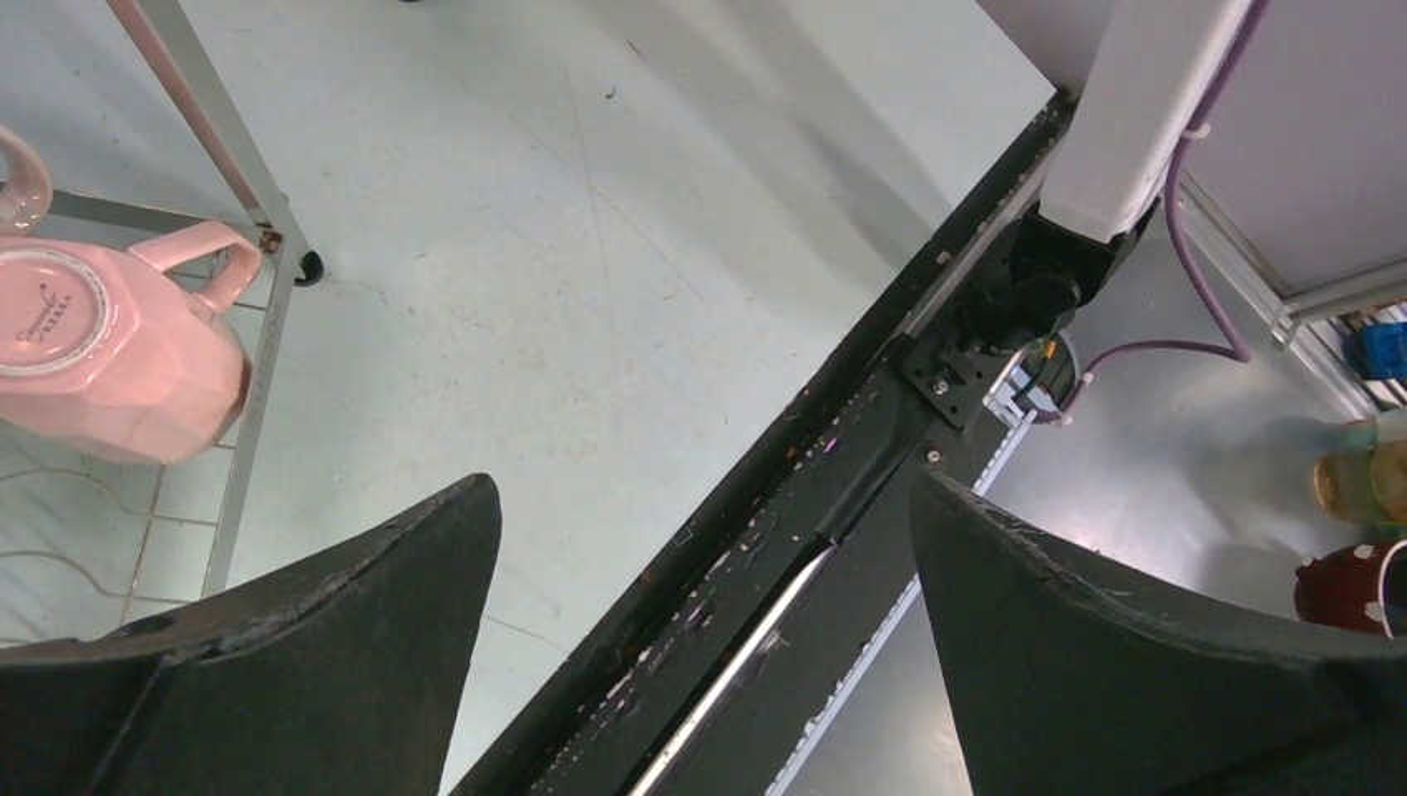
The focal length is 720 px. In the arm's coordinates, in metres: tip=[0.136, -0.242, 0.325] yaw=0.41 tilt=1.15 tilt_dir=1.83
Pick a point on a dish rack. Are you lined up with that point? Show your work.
Dish rack: pixel (120, 531)
Where the gripper would land if lowered vertically: (543, 549)
Offset right in the picture ≈ -0.222 m
Offset up in the picture ≈ 0.006 m
Picture right, in the arm's axes = (cos(yaw), sin(yaw)) = (cos(0.41), sin(0.41)) = (0.917, 0.399)
Picture up, in the arm's axes = (-sin(yaw), cos(yaw)) = (-0.399, 0.917)
Move = offset right × picture right + offset up × picture up = -0.222 × (0.917, 0.399) + 0.006 × (-0.399, 0.917) = (-0.206, -0.083) m
New position = tip + move = (0.136, -0.242) + (-0.206, -0.083) = (-0.070, -0.325) m
Distance to move = √((-0.206)² + (-0.083)²) = 0.222 m
Lined up (within 0.02 m)? 0.222 ≥ 0.02, so no
